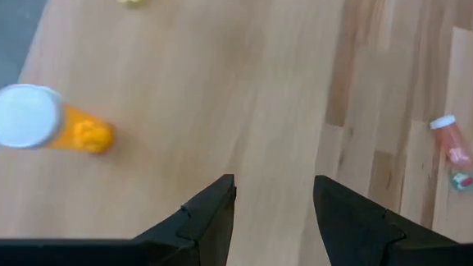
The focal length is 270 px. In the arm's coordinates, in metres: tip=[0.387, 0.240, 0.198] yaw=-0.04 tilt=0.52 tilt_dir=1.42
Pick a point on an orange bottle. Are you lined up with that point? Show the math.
Orange bottle: at (47, 122)
Spot straight below the gripper: (266, 187)
Error right in the image ≈ -0.093 m
Error up in the image ≈ 0.026 m
Image right, in the arm's axes = (cos(yaw), sin(yaw)) = (cos(-0.04), sin(-0.04)) = (0.999, -0.040)
Image up, in the arm's axes = (-sin(yaw), cos(yaw)) = (0.040, 0.999)
Move = error right × image right + error up × image up = -0.093 × (0.999, -0.040) + 0.026 × (0.040, 0.999) = (-0.092, 0.030) m
New position = tip + move = (0.387, 0.240) + (-0.092, 0.030) = (0.295, 0.270) m
Distance to move = √((-0.092)² + 0.030²) = 0.097 m
Lined up (within 0.02 m)? 0.097 ≥ 0.02, so no
